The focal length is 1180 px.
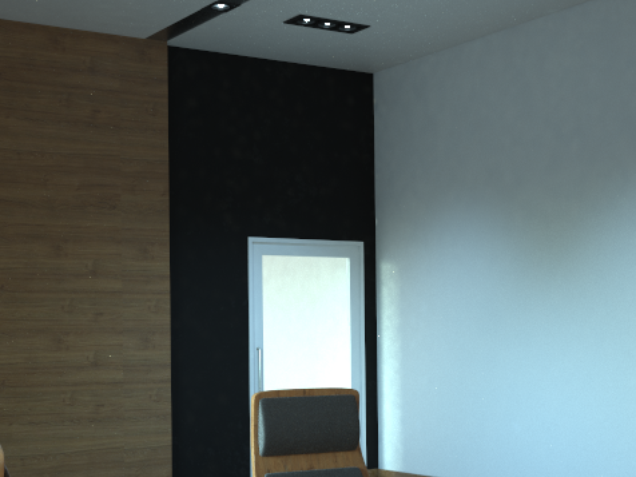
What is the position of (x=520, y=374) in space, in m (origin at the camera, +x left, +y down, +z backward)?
(-1.57, 1.06, -9.17)

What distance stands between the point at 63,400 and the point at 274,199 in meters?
2.58

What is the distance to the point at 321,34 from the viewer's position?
9.57 m

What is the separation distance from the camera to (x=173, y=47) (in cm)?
988

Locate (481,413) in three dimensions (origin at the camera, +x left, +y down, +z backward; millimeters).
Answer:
(-1327, 1419, -9531)

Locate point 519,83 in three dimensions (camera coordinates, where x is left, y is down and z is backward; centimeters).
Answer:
(-156, -120, -934)

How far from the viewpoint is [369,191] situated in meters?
10.9

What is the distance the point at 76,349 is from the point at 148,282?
81cm

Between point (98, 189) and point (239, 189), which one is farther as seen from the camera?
point (239, 189)

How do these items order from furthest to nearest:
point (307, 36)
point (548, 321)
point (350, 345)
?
point (350, 345)
point (307, 36)
point (548, 321)

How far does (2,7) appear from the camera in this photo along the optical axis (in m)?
8.69

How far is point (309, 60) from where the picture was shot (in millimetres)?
10465

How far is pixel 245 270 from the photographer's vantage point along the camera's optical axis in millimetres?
10079

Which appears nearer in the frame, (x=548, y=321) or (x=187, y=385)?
(x=548, y=321)

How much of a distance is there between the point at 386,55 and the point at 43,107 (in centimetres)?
300

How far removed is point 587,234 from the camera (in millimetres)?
8656

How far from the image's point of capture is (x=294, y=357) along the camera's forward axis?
10.3m

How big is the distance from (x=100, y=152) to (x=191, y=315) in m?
1.53

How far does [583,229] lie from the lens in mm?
8693

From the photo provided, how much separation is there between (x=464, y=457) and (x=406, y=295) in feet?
5.11

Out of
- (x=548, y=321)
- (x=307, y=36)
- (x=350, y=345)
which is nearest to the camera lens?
(x=548, y=321)

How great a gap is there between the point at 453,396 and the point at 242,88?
124 inches
